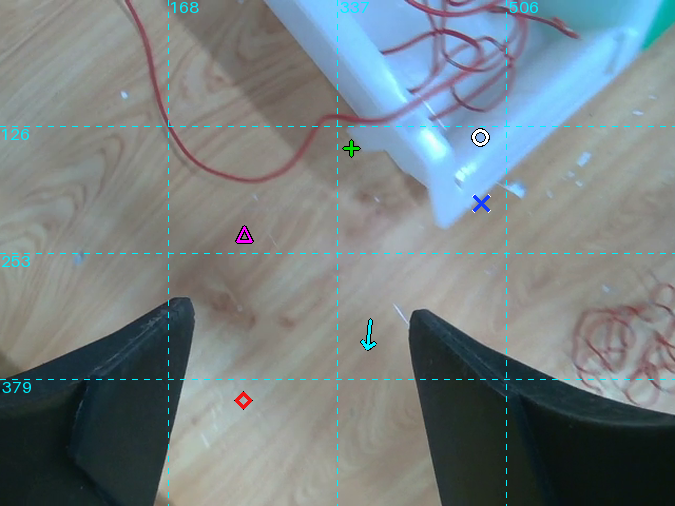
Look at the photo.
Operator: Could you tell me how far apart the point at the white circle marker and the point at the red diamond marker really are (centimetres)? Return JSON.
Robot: {"value_cm": 18.1}
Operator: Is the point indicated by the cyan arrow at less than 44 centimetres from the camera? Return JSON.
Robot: {"value": true}
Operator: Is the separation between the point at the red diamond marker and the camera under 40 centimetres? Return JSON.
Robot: {"value": true}
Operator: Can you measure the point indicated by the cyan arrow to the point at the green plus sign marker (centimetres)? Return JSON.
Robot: {"value_cm": 11.0}
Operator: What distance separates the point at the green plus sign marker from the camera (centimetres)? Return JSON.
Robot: {"value_cm": 23.5}
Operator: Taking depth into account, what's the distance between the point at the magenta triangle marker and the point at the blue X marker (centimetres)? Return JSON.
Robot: {"value_cm": 12.9}
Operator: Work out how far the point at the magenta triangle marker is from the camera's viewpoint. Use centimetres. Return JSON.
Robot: {"value_cm": 23.2}
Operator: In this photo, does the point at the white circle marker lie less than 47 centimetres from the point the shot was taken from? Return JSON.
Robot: {"value": true}
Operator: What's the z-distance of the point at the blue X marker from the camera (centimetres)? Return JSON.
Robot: {"value_cm": 25.5}
